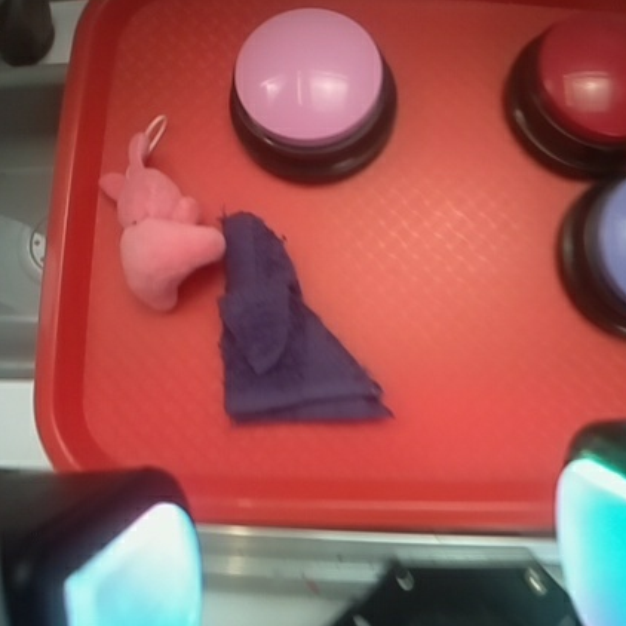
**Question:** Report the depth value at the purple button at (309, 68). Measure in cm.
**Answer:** Around 22.7 cm.

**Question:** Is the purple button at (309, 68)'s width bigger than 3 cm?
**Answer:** Yes.

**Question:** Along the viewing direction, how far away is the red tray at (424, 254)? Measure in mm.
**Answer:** Around 253 mm.

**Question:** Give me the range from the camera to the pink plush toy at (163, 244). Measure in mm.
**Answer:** Around 211 mm.

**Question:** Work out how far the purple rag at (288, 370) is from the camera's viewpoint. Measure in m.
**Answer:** Around 0.230 m.

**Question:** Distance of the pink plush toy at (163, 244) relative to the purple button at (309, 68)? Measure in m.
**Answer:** Around 0.106 m.

